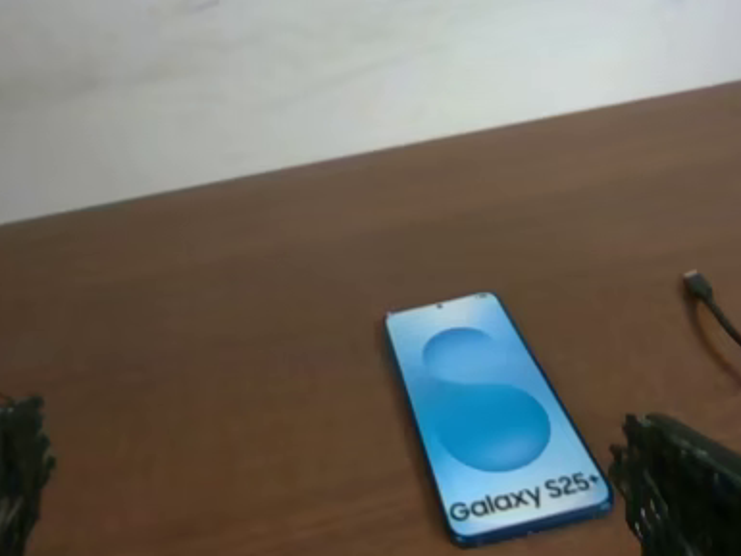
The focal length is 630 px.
- open gripper how much for the phone @ [520, 481]? Report lengths in centimetres. Answer in JSON.
- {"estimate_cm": 7.3}
